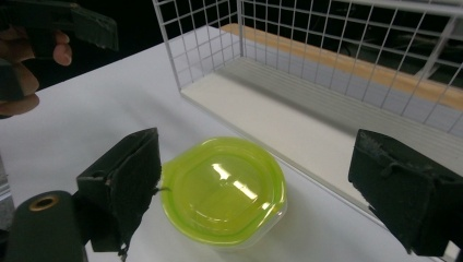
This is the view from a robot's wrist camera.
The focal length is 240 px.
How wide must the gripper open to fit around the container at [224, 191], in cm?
10.1cm.

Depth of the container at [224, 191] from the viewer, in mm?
213mm.

